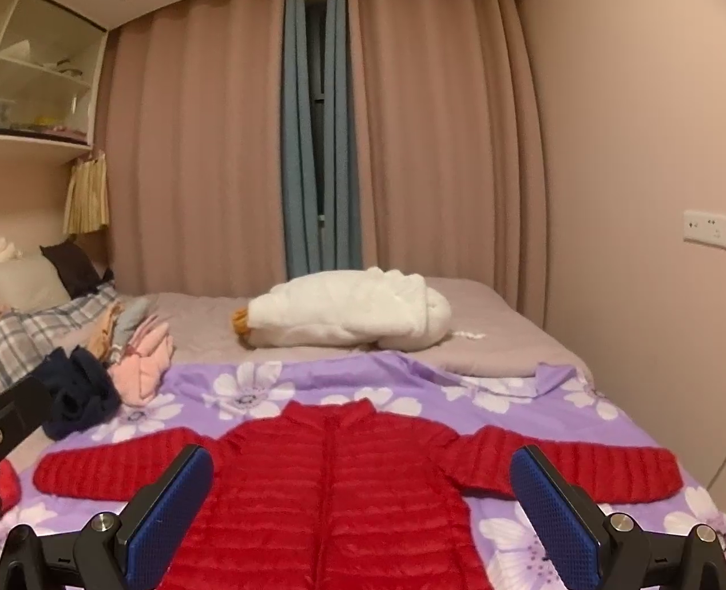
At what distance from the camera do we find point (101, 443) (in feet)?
1.85

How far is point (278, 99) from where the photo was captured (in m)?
1.45

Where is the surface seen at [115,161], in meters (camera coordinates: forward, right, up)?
(1.453, -1.296, 0.767)

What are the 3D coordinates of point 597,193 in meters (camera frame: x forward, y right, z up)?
(1.152, 0.928, 0.444)

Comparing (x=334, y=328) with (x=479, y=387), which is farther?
(x=334, y=328)

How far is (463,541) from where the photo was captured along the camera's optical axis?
340mm

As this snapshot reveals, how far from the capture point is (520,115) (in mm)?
1454

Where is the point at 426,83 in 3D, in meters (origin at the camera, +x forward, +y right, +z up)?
(1.427, 0.290, 1.004)

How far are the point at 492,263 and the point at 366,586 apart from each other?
151.1 centimetres

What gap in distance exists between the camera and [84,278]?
1.26 metres

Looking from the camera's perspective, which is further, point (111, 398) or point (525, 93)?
point (525, 93)

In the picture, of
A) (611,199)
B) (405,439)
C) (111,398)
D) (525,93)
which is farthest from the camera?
(525,93)

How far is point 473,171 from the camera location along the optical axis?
1.51 m

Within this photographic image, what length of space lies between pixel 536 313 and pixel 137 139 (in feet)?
7.33

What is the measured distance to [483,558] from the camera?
1.045ft

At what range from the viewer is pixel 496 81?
1.43m

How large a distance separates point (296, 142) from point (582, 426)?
150.0cm

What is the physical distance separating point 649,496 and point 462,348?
1.927 ft

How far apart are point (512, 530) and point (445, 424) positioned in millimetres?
286

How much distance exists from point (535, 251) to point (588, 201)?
1.322 feet

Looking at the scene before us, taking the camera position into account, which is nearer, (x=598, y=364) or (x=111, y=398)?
(x=111, y=398)

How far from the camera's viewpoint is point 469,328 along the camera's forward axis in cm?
99.1

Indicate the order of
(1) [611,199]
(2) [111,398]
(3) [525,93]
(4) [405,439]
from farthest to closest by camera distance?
(3) [525,93] > (1) [611,199] > (2) [111,398] > (4) [405,439]
